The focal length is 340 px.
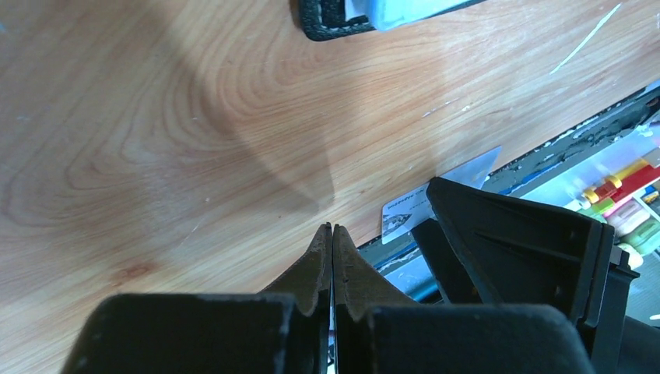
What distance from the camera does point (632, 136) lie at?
0.41 m

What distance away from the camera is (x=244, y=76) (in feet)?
0.26

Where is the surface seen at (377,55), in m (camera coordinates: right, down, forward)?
(0.012, -0.037, 0.093)

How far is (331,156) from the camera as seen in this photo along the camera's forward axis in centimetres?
12.4

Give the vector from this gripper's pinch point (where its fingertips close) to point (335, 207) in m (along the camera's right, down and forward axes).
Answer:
(0.001, -0.009, 0.014)

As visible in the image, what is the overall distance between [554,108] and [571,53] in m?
0.06

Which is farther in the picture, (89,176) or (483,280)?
(483,280)

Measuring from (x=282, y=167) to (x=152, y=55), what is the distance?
0.187ft

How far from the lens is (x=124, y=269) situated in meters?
0.12

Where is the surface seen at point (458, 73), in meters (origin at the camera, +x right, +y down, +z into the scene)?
(0.044, -0.042, 0.120)

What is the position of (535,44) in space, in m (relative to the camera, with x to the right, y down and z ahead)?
(0.078, -0.057, 0.129)

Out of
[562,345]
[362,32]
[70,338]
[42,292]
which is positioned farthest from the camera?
[70,338]

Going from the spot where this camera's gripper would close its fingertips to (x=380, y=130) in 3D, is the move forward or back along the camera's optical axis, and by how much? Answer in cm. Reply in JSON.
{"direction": "back", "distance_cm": 2.4}

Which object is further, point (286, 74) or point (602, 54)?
point (602, 54)

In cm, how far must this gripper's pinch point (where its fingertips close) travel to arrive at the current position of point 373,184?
3.1

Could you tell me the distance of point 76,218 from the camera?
8.8cm

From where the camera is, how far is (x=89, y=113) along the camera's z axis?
0.221ft

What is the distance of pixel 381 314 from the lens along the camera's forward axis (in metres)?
0.03

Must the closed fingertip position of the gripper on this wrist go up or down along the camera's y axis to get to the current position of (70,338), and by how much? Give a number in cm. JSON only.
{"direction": "down", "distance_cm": 4.5}

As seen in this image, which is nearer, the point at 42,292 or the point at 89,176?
the point at 89,176

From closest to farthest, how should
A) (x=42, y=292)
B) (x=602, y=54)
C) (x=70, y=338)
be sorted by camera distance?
(x=42, y=292), (x=70, y=338), (x=602, y=54)

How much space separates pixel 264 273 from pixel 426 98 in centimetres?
12.7

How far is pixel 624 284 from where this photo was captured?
155mm

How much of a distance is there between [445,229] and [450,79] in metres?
0.09

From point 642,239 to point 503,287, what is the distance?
4.25 m

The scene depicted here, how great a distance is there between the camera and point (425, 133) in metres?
0.14

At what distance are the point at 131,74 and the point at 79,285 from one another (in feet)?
0.29
